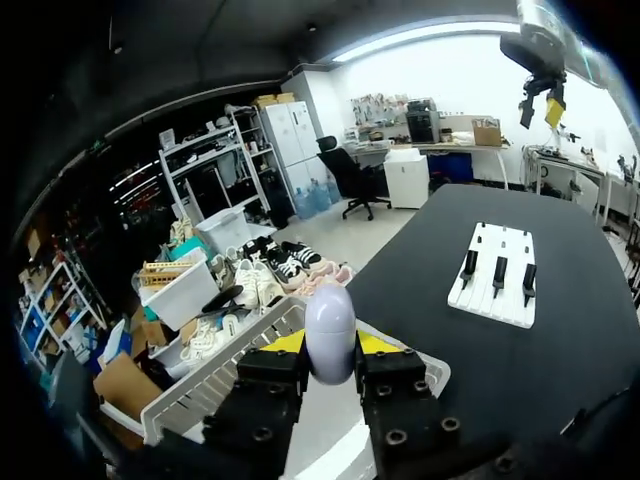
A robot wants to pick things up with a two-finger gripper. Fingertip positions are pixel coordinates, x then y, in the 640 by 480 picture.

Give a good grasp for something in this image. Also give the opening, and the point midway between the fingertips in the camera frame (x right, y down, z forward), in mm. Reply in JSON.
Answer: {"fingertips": [[479, 288], [512, 296]], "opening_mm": 65, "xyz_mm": [262, 66, 265]}

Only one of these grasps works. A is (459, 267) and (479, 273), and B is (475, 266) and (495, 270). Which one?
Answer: A

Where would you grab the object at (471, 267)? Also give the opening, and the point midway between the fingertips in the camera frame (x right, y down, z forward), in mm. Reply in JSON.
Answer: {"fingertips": [[457, 271], [478, 276]], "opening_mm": 42, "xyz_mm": [235, 39, 318]}

